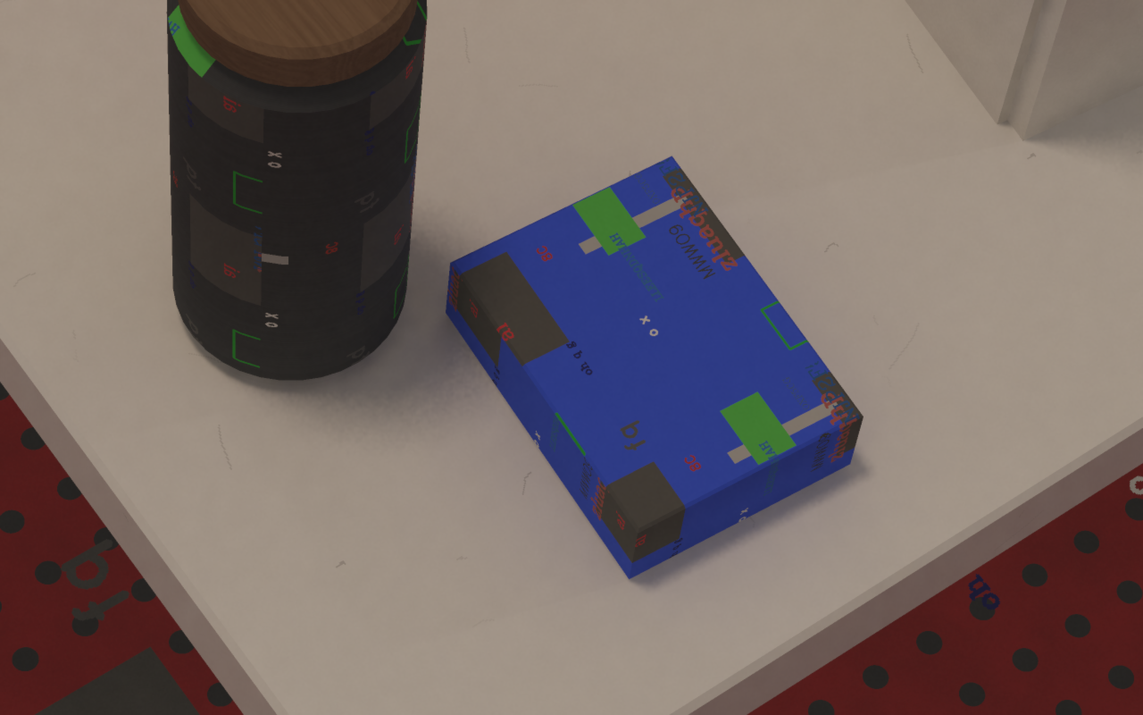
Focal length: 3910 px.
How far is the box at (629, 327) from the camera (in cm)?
102.6
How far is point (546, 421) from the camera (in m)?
1.006
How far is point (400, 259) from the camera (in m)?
1.003
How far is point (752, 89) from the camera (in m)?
1.085
